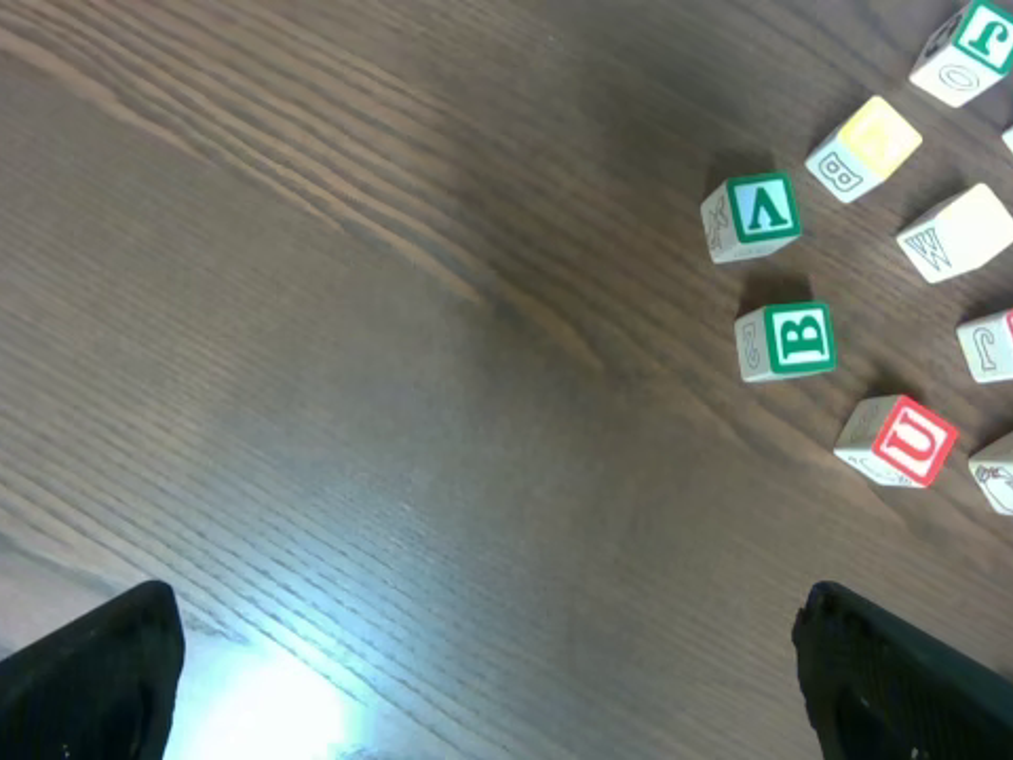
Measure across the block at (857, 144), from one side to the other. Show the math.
True span ≈ 3.1 cm
Opposite edges: (839, 127), (889, 176)
Span in the image = √((889 − 839)² + (176 − 127)²) = 70 px
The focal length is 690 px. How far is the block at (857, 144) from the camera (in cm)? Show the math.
Distance from the camera = focal length × true span / span in the image = 690 × 3.1 / 70 = 30.6 cm
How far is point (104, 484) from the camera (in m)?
0.302
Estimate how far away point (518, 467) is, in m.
0.313
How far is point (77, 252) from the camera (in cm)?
31.2
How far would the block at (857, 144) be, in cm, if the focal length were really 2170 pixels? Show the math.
Distance from the camera = focal length × true span / span in the image = 2170 × 3.1 / 70 = 96.1 cm
